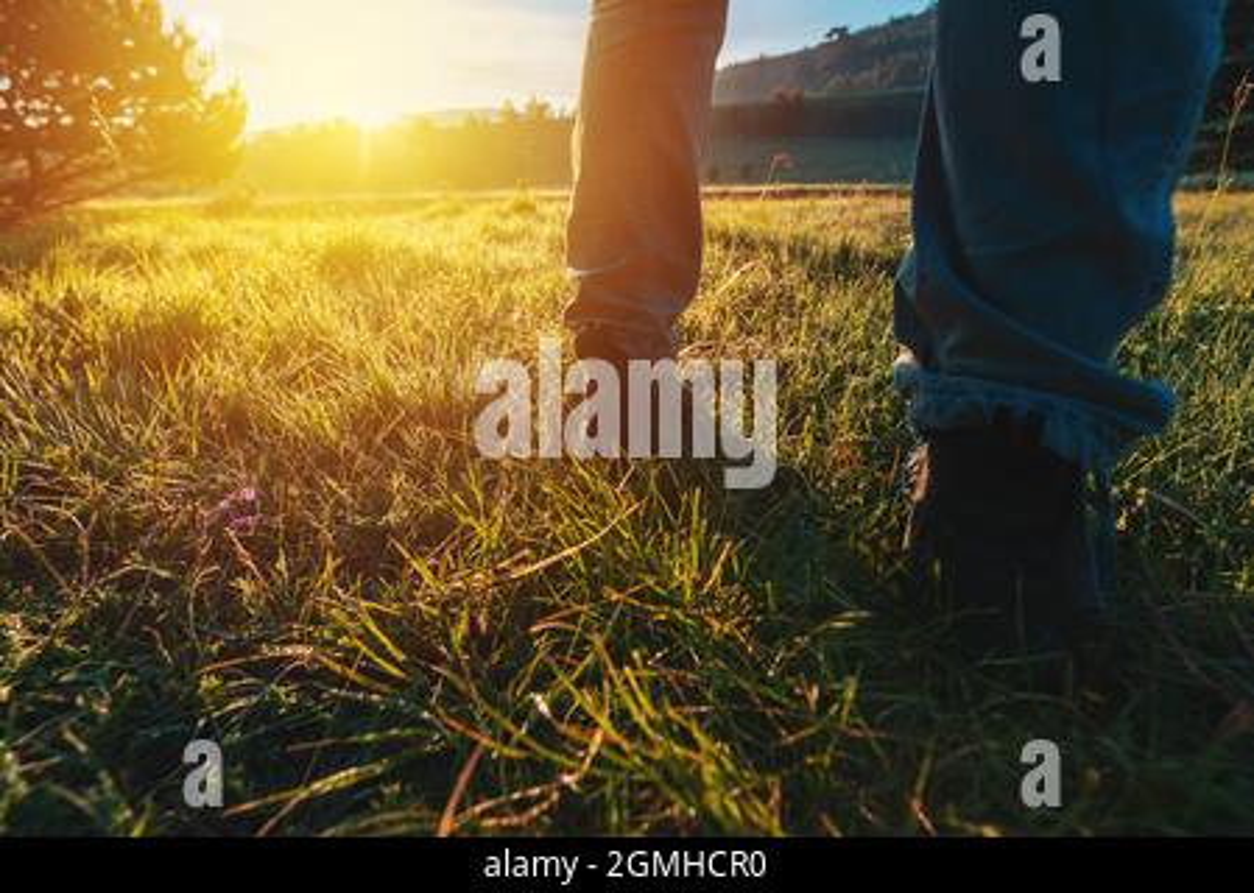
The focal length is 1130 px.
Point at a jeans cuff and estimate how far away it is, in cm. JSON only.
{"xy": [1029, 408], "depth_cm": 77.8}
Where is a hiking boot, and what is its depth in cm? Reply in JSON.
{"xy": [1009, 539], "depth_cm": 79.3}
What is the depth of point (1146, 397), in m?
0.78
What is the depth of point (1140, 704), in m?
0.75
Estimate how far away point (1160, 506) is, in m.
0.97
